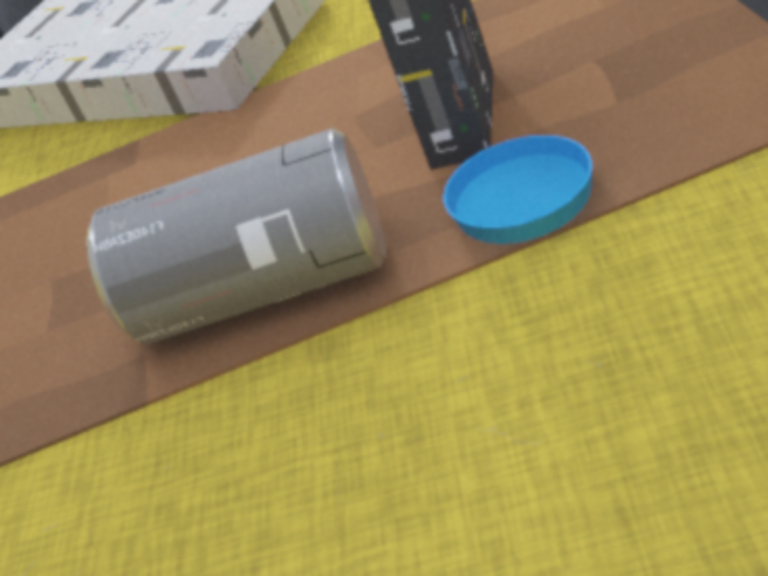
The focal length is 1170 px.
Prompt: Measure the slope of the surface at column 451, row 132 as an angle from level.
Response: About 90 deg.

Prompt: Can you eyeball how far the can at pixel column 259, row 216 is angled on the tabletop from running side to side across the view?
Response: About 6 deg.

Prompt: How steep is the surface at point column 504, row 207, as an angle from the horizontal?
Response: About 0 deg.

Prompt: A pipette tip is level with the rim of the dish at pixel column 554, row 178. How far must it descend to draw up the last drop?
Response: About 0.009 meters.

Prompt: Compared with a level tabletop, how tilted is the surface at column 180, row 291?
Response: About 84 deg.

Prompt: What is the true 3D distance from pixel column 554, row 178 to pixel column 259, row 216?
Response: About 0.140 meters.

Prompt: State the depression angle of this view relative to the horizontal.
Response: About 36 deg.

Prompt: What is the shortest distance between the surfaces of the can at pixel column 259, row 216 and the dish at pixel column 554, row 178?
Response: About 0.032 meters.

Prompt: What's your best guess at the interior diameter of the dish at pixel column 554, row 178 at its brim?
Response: About 0.067 meters.

